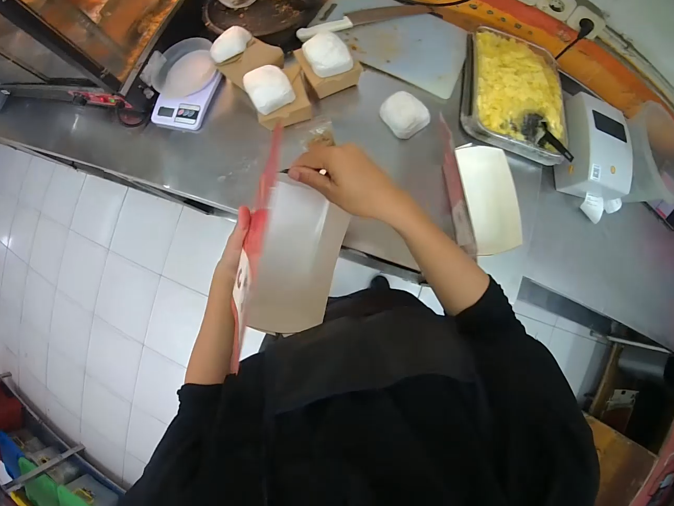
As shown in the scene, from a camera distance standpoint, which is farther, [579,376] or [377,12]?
[579,376]

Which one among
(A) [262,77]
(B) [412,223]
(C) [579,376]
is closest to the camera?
(B) [412,223]

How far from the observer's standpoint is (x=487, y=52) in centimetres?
54.2

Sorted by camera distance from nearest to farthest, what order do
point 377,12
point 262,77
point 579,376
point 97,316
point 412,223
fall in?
1. point 412,223
2. point 262,77
3. point 377,12
4. point 579,376
5. point 97,316

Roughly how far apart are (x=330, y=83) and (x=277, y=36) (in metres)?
0.187

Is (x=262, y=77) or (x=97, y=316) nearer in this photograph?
(x=262, y=77)

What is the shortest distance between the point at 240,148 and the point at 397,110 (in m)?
0.326

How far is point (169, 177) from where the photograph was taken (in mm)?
613

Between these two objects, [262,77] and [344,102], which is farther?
[344,102]

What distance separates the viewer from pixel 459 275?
0.350m

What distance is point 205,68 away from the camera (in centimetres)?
57.0

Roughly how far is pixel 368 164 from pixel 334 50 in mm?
314

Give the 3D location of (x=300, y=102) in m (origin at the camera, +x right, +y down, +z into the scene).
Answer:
(-0.063, -0.273, 0.538)

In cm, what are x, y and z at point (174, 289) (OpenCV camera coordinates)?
(-81.0, 18.9, 145.8)

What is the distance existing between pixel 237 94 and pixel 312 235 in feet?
1.409

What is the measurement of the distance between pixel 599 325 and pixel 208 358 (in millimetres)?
1603

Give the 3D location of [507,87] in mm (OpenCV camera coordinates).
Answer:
(347, -321, 513)

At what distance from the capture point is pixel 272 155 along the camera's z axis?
2.006 ft

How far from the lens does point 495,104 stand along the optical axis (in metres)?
0.537

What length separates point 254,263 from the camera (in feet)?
1.324

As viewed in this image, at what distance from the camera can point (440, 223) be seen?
0.647 meters

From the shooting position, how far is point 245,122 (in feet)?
2.059

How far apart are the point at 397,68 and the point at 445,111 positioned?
0.138 meters
